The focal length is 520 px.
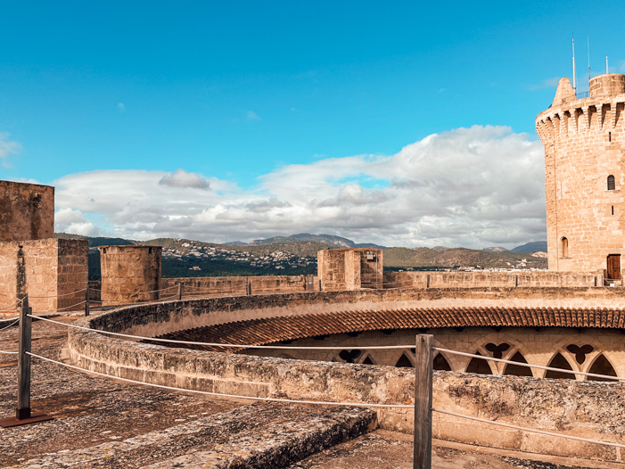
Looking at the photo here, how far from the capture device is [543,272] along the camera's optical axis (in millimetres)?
20223

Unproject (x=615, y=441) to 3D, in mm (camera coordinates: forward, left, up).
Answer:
(3486, -2123, -1454)

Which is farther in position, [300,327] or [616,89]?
[616,89]

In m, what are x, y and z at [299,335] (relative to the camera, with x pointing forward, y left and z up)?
(14.89, 0.36, -2.90)

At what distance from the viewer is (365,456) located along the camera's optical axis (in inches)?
136

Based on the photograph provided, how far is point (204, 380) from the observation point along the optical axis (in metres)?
5.20

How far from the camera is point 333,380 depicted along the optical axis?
4.48m

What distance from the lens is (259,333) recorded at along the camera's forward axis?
14071 mm

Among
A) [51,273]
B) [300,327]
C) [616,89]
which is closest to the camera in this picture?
[51,273]

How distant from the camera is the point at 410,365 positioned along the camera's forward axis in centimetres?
1899

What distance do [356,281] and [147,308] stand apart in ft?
29.9

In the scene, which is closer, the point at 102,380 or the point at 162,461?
the point at 162,461

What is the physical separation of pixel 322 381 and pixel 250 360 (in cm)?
84

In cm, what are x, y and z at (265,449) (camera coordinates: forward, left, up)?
(320, 28, -132)

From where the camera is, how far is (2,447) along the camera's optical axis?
3681 millimetres

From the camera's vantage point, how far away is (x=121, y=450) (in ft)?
11.1

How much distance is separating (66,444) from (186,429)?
79 centimetres

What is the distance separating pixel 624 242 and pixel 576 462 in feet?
81.6

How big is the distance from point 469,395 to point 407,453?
0.73 m

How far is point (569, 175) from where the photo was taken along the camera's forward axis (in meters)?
26.1

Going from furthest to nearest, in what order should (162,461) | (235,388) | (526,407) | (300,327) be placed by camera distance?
(300,327) > (235,388) > (526,407) > (162,461)

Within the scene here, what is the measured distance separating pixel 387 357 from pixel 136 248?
28.4 feet
